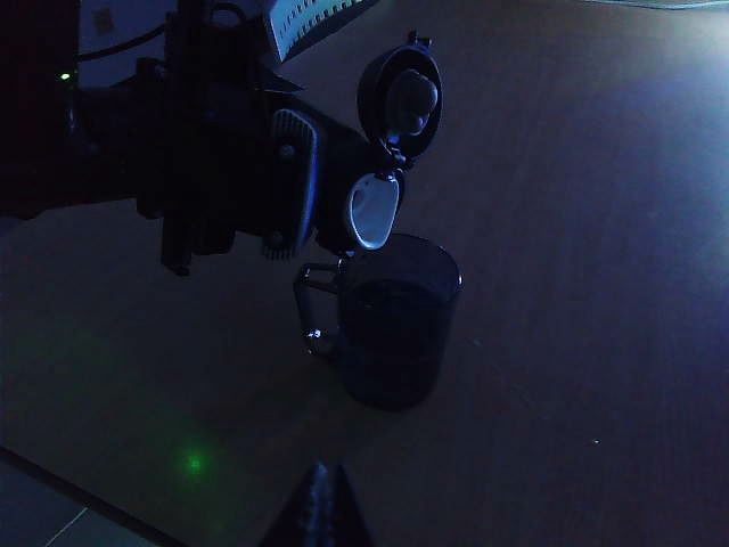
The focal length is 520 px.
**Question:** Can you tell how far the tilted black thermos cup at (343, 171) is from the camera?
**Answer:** It's about 28.2 cm away.

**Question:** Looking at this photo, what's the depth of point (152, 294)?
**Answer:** Close to 43.8 cm.

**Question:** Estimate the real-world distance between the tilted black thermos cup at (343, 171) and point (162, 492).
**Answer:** I get 22.0 cm.

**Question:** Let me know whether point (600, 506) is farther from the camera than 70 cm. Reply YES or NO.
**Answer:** NO

